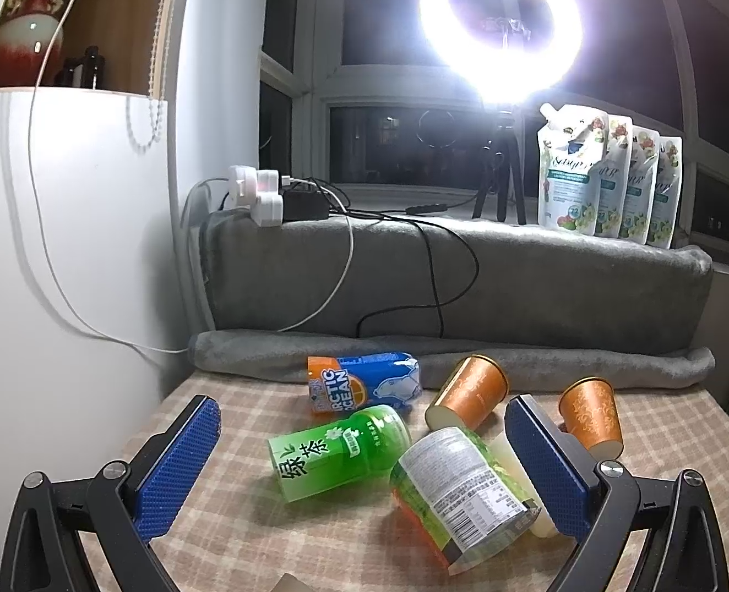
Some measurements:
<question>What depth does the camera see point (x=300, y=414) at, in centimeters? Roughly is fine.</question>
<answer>38 cm</answer>
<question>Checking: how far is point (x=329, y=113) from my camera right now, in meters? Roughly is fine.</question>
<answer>1.09 m</answer>
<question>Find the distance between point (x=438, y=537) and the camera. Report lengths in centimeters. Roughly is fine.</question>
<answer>18 cm</answer>
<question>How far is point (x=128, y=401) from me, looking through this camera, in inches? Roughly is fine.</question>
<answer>14 in</answer>
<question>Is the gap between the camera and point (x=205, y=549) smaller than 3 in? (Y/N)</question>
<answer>N</answer>
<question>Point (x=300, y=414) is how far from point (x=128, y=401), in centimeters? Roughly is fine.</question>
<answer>24 cm</answer>
